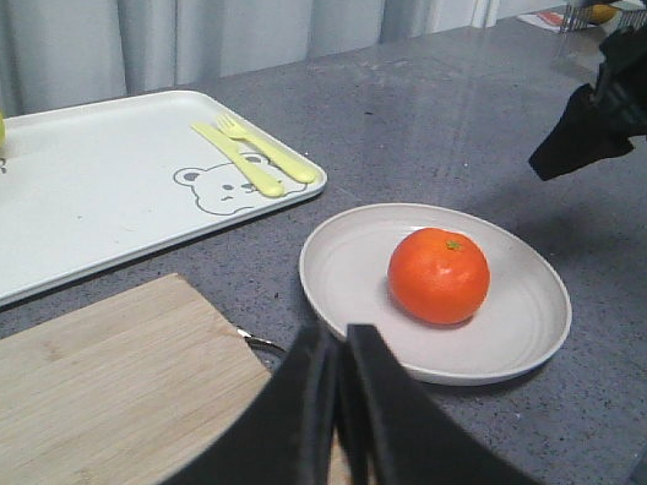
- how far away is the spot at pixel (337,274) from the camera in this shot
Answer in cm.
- Around 46.9 cm.
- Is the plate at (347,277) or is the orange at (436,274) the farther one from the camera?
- The plate.
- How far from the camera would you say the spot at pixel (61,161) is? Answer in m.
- Around 0.571 m.
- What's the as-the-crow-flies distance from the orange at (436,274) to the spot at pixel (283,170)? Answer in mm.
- Around 240 mm.
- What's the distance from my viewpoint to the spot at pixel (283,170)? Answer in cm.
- Around 59.5 cm.
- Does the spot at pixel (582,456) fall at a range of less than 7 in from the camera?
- Nope.
